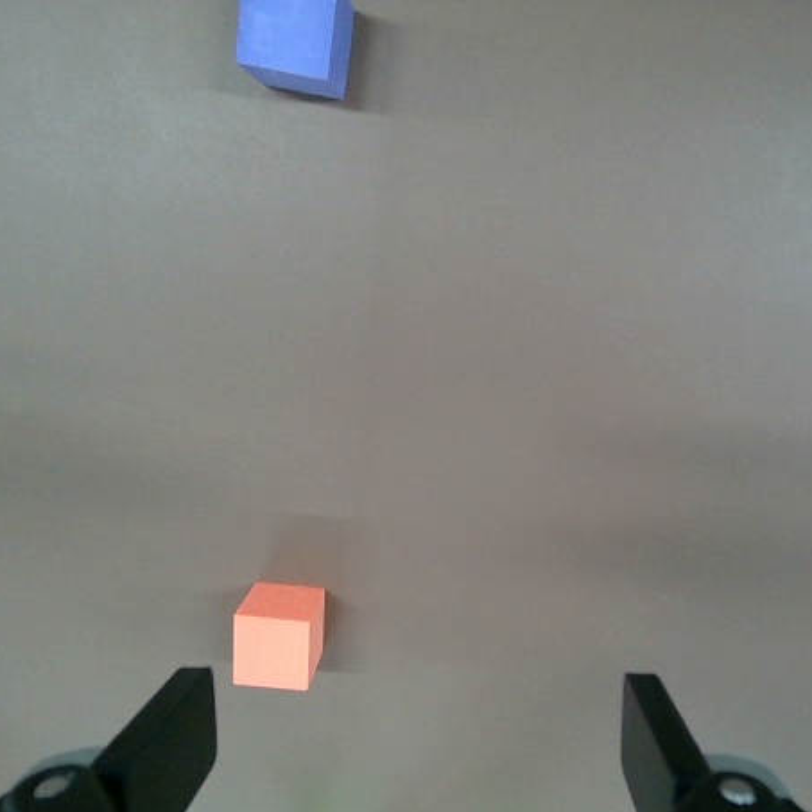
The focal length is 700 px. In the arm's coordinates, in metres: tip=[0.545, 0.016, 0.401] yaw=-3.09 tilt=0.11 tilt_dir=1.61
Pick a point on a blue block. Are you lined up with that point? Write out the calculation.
Blue block: at (293, 43)
Where the gripper would land: (452, 392)
Error right in the image ≈ -0.096 m
Error up in the image ≈ 0.236 m
Image right, in the arm's axes = (cos(yaw), sin(yaw)) = (cos(-3.09), sin(-3.09)) = (-0.999, -0.052)
Image up, in the arm's axes = (-sin(yaw), cos(yaw)) = (0.052, -0.999)
Move = error right * image right + error up * image up = -0.096 * (-0.999, -0.052) + 0.236 * (0.052, -0.999) = (0.108, -0.231) m
Target = tip + move = (0.545, 0.016) + (0.108, -0.231) = (0.653, -0.215) m
Distance to move = sqrt(0.108^2 + (-0.231)^2) = 0.255 m
Lined up (within 0.02 m)? 0.255 >= 0.02, so no
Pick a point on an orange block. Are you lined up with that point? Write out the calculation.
Orange block: at (280, 617)
Where the gripper would land: (452, 392)
Error right in the image ≈ -0.138 m
Error up in the image ≈ -0.171 m
Image right, in the arm's axes = (cos(yaw), sin(yaw)) = (cos(-3.09), sin(-3.09)) = (-0.999, -0.052)
Image up, in the arm's axes = (-sin(yaw), cos(yaw)) = (0.052, -0.999)
Move = error right * image right + error up * image up = -0.138 * (-0.999, -0.052) + (-0.171) * (0.052, -0.999) = (0.129, 0.178) m
Target = tip + move = (0.545, 0.016) + (0.129, 0.178) = (0.674, 0.194) m
Distance to move = sqrt(0.129^2 + 0.178^2) = 0.220 m
Lined up (within 0.02 m)? 0.220 >= 0.02, so no
